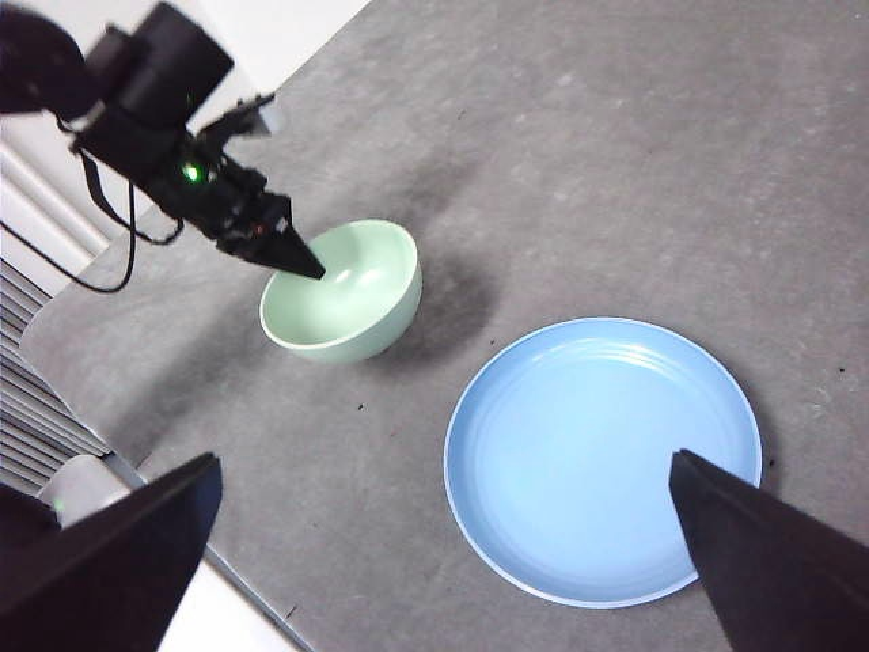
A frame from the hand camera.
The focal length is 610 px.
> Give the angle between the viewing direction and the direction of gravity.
approx. 41°
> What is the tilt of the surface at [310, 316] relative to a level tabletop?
approx. 46°
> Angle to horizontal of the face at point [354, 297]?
approx. 19°
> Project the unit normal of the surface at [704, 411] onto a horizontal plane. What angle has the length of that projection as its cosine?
approx. 62°
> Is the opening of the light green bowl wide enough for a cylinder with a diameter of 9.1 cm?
yes
